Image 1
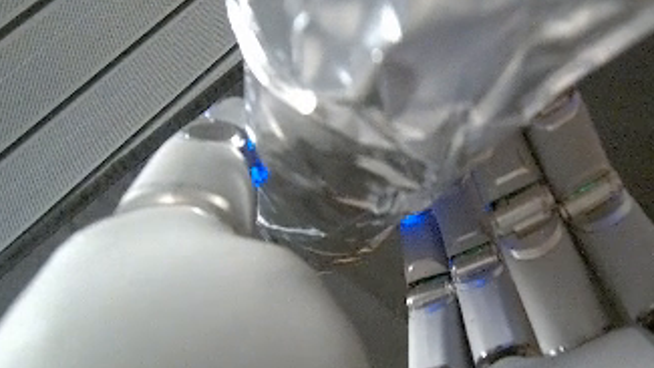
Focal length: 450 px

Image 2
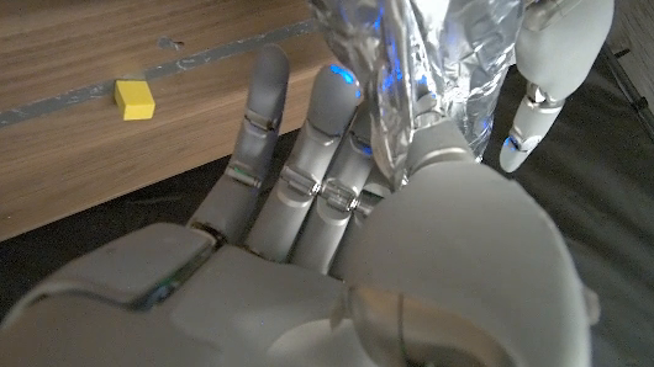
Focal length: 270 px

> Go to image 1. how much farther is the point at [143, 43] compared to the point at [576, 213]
1.44 meters.
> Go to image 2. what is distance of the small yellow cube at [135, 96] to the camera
0.27 meters.
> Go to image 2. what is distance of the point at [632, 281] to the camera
0.62 meters.
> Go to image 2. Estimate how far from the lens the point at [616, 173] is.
0.69 meters.
